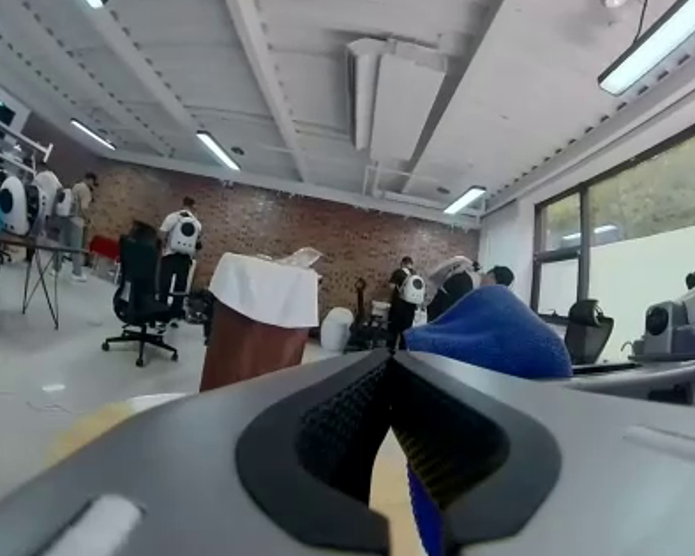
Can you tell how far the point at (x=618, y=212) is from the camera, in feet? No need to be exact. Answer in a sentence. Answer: The depth is 6 feet.
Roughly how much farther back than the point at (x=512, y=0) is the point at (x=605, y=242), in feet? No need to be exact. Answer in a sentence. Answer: My estimate is 4 feet.
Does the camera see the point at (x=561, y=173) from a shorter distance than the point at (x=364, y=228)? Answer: yes
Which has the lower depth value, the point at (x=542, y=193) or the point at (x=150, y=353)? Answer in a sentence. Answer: That would be the point at (x=150, y=353).
